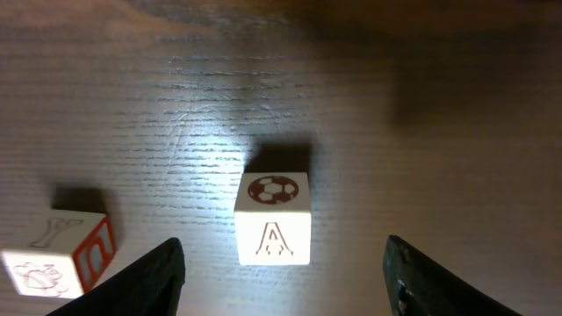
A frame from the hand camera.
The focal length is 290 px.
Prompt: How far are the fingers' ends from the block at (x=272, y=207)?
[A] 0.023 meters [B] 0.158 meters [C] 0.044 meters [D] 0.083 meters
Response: A

